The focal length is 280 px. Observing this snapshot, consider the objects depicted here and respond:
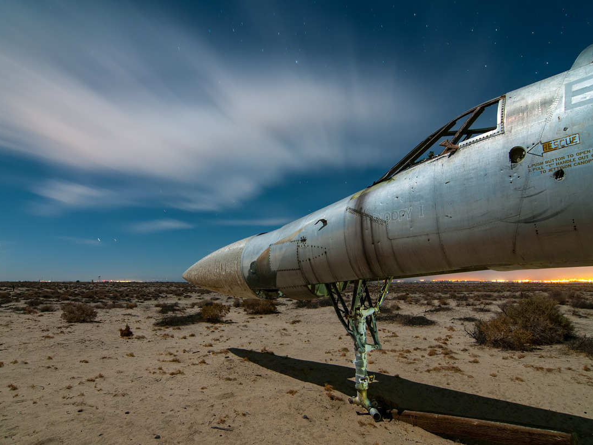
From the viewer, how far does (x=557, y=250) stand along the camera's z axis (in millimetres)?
3363

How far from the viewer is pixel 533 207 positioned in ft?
11.2

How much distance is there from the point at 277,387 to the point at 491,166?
307 inches

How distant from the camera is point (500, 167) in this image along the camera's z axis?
12.3 feet

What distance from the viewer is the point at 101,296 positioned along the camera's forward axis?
114 feet

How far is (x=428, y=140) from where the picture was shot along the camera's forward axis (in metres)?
5.14

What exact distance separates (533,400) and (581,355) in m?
5.45

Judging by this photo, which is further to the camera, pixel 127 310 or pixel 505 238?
pixel 127 310

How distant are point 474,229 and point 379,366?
8058 millimetres

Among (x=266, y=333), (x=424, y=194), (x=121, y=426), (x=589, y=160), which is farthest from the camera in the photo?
(x=266, y=333)

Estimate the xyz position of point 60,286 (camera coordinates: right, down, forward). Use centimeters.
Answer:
(-4852, 1325, 5915)

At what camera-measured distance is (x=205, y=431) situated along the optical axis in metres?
5.77

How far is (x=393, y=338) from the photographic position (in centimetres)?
1436

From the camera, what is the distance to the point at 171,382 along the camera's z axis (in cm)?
843

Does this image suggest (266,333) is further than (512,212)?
Yes

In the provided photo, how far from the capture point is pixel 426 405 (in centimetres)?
717

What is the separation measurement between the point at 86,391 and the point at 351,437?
6941 millimetres

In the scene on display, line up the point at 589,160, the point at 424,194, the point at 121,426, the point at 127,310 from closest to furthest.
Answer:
the point at 589,160, the point at 424,194, the point at 121,426, the point at 127,310

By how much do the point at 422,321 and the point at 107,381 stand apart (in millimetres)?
16666

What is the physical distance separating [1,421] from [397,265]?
28.0 ft

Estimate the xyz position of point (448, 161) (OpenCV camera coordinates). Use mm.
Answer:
(2378, -952, 4436)

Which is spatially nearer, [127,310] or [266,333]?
[266,333]

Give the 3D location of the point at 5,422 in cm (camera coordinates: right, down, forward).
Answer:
(-591, 407, 585)
